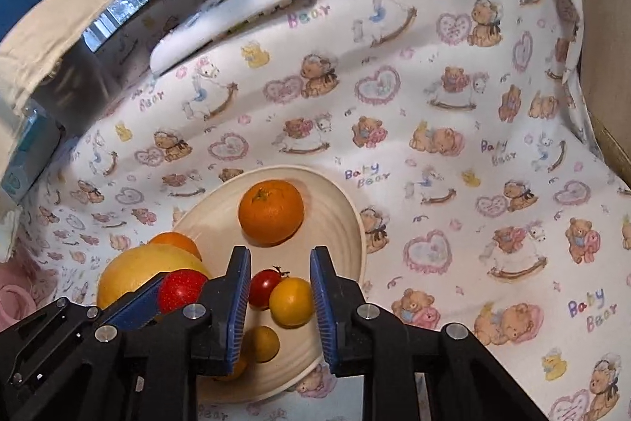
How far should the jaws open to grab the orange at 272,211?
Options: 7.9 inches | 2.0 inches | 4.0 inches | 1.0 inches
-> 2.0 inches
